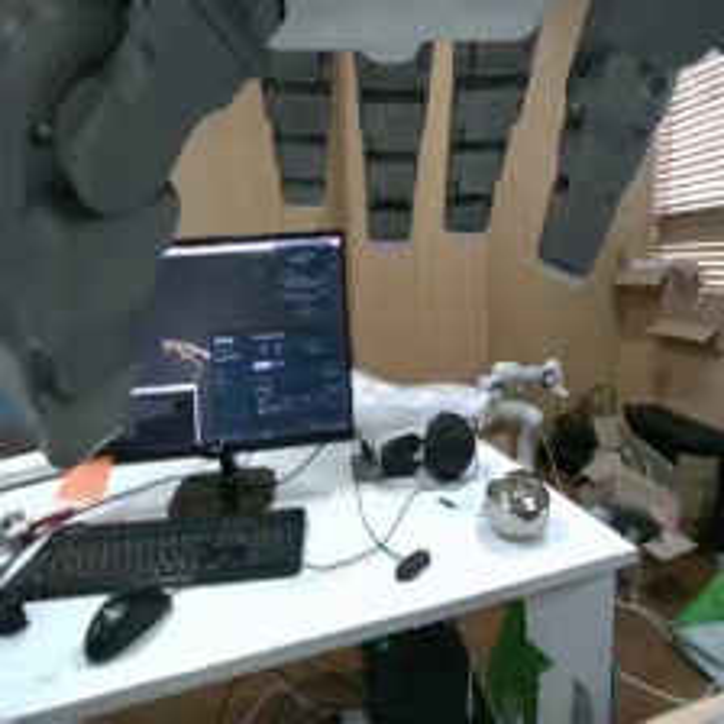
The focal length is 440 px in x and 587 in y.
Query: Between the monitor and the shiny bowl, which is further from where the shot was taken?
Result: the monitor
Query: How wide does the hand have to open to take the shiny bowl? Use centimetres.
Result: 10.8 cm
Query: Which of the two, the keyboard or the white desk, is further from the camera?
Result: the keyboard
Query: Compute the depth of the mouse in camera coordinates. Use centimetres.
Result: 56.2 cm
